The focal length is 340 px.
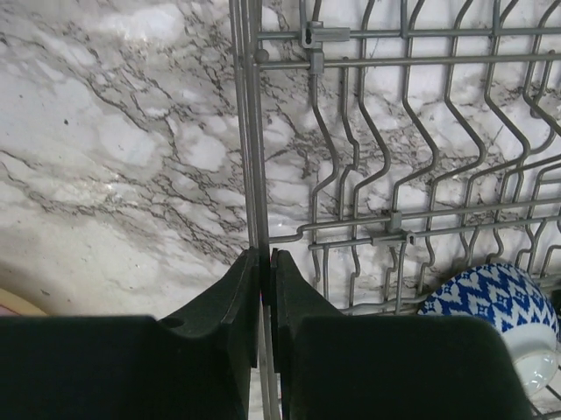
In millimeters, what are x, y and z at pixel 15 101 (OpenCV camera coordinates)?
(-141, -59, 178)

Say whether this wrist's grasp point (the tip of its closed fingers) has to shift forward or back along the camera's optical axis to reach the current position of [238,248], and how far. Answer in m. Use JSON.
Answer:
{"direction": "forward", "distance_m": 0.086}

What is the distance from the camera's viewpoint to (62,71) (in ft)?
0.581

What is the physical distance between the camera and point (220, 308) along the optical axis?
0.271 feet

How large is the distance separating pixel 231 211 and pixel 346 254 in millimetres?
91

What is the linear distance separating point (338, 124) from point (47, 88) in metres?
0.163

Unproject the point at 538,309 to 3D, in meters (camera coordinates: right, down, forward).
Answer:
(0.182, 0.068, 0.243)

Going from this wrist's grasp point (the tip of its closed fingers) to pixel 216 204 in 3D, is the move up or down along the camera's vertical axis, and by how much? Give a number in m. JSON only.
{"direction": "up", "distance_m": 0.025}

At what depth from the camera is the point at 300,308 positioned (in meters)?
0.083

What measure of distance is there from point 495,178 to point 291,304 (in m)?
0.233

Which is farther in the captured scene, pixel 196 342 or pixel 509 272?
pixel 509 272

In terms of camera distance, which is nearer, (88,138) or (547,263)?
(88,138)

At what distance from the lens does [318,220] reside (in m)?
0.239

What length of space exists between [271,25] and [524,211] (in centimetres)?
23.7

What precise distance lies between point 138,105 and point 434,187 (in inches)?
7.89

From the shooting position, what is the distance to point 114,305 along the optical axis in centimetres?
23.5

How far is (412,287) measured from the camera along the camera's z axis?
0.277m

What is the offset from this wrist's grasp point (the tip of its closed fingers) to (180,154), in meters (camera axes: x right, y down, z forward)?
(-0.055, -0.054, 0.055)

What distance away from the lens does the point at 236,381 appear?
0.065 metres

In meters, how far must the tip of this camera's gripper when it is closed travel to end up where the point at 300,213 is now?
0.089

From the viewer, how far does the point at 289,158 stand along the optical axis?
0.714ft

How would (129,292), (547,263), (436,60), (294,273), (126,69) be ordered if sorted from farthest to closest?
(547,263)
(129,292)
(436,60)
(126,69)
(294,273)

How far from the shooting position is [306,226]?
237mm

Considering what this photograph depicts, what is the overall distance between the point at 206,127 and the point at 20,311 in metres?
0.152

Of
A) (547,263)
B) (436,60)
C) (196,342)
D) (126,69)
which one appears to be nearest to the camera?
(196,342)

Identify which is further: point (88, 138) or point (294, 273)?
point (88, 138)

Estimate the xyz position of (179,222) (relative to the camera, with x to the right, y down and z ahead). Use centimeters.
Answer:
(-6.7, 0.5, 22.1)
